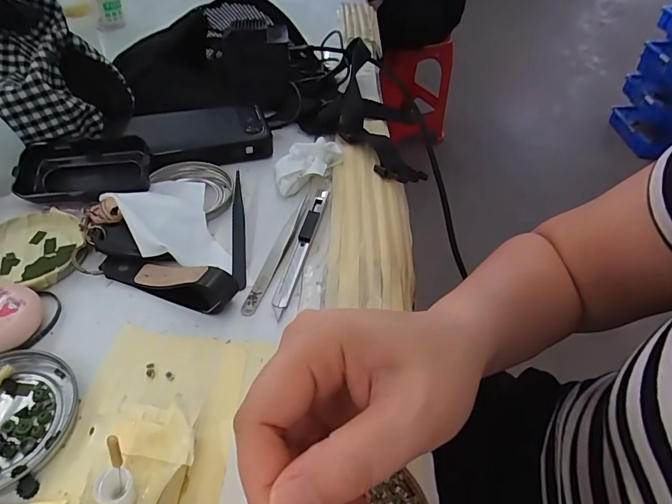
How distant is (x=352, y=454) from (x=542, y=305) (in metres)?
0.200

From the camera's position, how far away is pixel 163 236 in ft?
0.988

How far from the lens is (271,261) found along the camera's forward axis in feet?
1.020

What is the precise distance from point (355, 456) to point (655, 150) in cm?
239.9

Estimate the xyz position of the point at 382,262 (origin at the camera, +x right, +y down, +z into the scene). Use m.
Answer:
(0.034, 0.008, 0.317)

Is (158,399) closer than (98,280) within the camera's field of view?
Yes

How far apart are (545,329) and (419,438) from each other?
18.2 centimetres

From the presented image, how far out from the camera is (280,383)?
0.486ft

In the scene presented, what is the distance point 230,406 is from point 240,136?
25.4 centimetres

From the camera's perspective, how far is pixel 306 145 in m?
0.397

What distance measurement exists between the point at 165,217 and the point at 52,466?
0.583 feet

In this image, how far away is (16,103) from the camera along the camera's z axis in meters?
0.331

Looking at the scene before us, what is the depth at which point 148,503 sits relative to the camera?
0.559 feet

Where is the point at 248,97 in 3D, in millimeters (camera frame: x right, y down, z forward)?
(-104, -182, 491)

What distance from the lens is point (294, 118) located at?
442mm

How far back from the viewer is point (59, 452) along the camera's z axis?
0.685 feet

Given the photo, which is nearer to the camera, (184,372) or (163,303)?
(184,372)

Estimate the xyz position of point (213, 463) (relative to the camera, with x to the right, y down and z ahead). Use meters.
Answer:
(-0.063, 0.109, 0.212)

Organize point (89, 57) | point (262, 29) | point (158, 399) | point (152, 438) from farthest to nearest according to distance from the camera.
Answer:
point (262, 29) > point (89, 57) > point (158, 399) > point (152, 438)

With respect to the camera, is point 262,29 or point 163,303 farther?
point 262,29

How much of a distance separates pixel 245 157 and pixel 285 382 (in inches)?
11.72

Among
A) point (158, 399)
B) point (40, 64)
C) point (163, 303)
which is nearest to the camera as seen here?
point (158, 399)

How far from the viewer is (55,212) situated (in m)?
0.321
